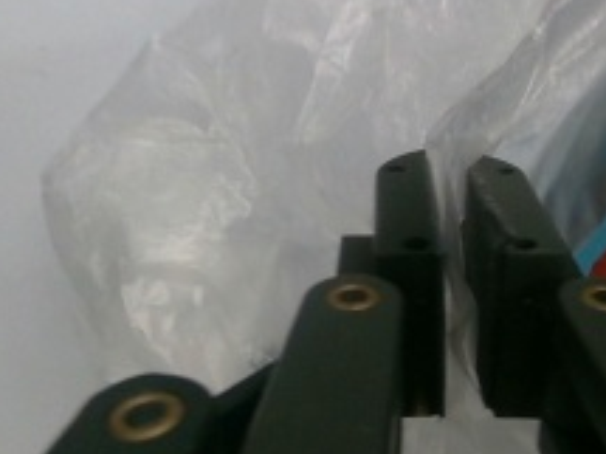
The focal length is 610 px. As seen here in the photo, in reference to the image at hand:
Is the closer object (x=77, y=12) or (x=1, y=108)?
(x=1, y=108)

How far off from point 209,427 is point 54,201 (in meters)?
0.182

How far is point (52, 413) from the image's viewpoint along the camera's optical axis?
19.2 centimetres

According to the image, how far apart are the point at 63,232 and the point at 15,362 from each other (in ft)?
0.144

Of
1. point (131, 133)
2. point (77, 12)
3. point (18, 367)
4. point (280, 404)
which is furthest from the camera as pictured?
point (77, 12)

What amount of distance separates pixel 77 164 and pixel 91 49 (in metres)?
0.067

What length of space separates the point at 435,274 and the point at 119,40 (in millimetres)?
233

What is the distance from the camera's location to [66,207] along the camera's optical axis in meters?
0.222

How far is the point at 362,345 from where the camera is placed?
0.214ft

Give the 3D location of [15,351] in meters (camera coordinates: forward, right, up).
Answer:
(0.201, -0.086, -0.038)

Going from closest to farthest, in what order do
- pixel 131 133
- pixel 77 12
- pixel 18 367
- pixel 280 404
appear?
pixel 280 404, pixel 18 367, pixel 131 133, pixel 77 12

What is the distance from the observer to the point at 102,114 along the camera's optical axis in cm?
25.1

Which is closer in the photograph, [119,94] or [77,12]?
[119,94]

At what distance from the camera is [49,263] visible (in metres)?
0.218

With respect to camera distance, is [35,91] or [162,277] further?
[35,91]

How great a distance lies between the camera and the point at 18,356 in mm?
201

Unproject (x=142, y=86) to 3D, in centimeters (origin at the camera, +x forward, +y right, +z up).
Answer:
(25.8, -6.3, 5.7)

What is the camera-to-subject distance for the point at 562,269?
0.077m

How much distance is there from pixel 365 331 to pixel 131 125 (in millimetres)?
200

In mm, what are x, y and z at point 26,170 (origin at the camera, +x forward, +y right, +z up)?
(237, -98, 21)

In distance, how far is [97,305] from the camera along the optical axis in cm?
20.4

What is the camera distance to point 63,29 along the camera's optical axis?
0.278 m
